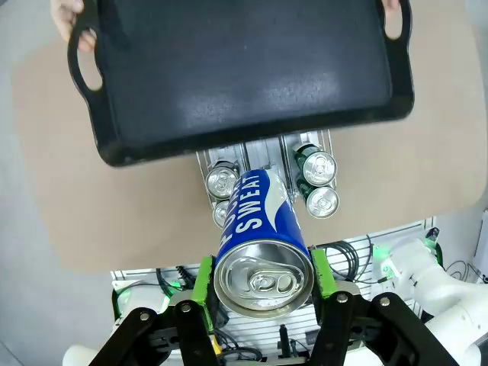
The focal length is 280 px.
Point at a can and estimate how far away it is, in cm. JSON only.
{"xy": [317, 165], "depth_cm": 39.4}
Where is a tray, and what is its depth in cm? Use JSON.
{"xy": [341, 64], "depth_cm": 30.2}
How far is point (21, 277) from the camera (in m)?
1.792
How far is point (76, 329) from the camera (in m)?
1.899
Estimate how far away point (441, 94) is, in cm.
47.9
